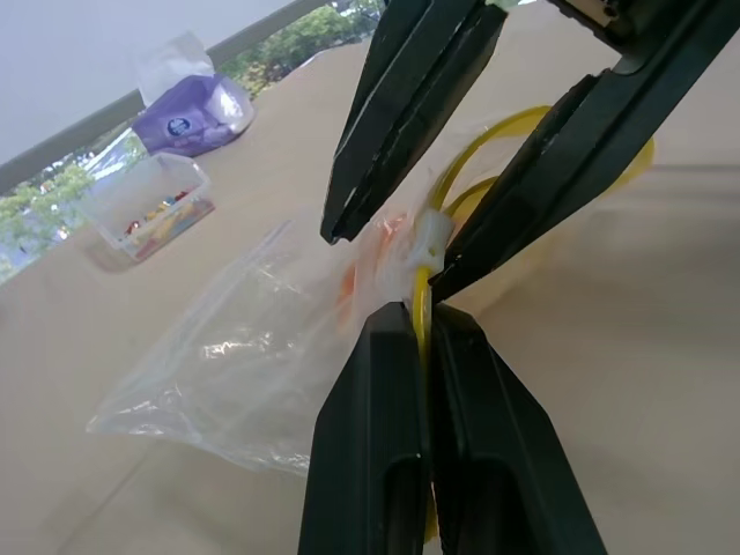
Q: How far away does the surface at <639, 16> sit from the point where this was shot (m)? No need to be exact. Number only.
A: 0.08
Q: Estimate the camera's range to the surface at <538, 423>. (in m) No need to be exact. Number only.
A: 0.06
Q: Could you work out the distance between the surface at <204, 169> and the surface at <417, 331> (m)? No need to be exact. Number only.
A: 0.44
